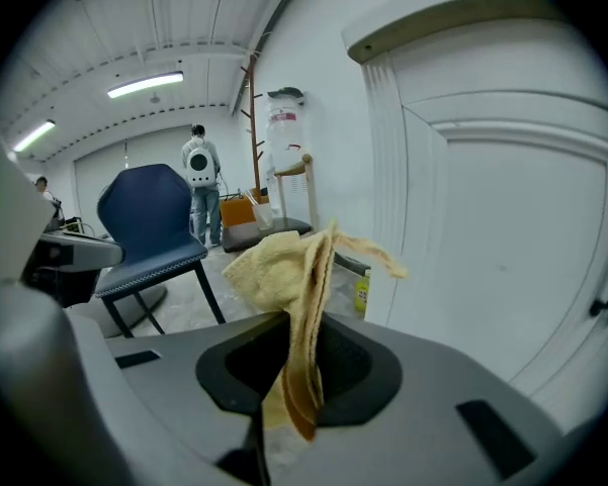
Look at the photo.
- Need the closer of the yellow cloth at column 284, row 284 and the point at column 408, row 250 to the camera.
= yellow cloth at column 284, row 284
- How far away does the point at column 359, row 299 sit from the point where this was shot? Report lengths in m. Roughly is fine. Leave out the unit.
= 0.67
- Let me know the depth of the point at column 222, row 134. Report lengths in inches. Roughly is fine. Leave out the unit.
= 118
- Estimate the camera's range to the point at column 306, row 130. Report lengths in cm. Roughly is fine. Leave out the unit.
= 100
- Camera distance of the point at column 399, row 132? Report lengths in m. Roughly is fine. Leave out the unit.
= 0.15
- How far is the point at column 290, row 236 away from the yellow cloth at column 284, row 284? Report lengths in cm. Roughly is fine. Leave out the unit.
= 3
